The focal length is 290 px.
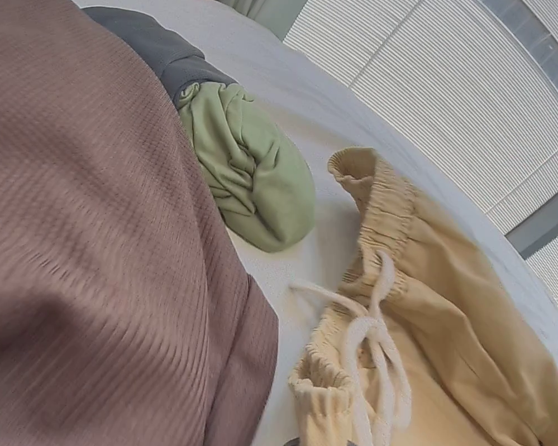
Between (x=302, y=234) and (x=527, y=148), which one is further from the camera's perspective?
(x=527, y=148)

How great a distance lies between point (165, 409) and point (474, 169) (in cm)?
137.4

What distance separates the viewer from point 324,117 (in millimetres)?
454

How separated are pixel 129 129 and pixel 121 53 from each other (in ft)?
0.205

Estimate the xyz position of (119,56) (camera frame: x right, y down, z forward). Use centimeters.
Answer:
(-8.5, -9.2, 14.1)

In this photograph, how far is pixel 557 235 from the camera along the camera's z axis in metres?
0.969

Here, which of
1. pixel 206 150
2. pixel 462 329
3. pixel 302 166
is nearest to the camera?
pixel 462 329

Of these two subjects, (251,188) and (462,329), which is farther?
(251,188)

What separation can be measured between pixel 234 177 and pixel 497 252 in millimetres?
802

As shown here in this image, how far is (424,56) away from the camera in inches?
37.37

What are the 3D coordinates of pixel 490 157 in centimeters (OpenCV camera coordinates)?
(87.3, -32.3, 105.1)

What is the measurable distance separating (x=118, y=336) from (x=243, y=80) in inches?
14.78

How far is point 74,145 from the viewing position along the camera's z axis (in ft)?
0.300

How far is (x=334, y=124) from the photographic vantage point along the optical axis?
0.459 metres

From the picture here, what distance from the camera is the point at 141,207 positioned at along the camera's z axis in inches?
4.10

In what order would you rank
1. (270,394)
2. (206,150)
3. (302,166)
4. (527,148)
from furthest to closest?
(527,148) > (302,166) > (206,150) > (270,394)

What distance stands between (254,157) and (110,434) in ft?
0.514

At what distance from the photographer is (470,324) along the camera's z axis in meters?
0.132

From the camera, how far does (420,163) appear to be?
2.578 feet

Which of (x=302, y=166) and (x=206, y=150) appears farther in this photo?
(x=302, y=166)

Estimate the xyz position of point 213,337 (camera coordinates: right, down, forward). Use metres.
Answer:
(-0.027, 0.045, 0.108)

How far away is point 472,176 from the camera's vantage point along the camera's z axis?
1.112m
